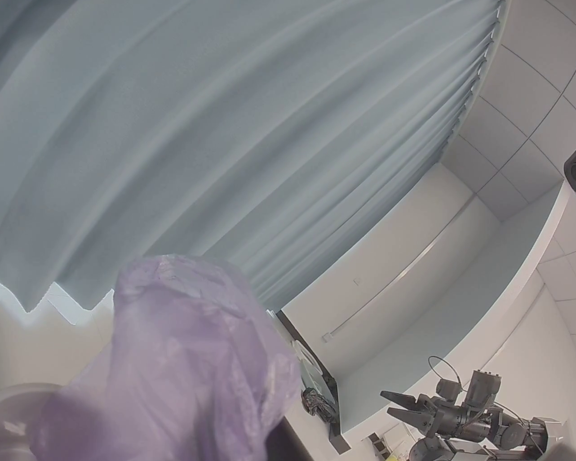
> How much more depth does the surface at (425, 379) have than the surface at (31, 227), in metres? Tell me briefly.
Depth difference is 0.95 metres.
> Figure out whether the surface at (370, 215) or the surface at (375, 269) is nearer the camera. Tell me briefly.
The surface at (370, 215) is closer to the camera.
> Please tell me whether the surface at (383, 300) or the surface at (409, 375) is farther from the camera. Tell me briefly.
The surface at (383, 300) is farther.
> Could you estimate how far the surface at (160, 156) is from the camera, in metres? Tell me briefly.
The camera is 0.44 metres from the surface at (160, 156).
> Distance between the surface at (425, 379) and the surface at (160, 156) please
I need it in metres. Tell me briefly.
Best guess: 1.76 metres.
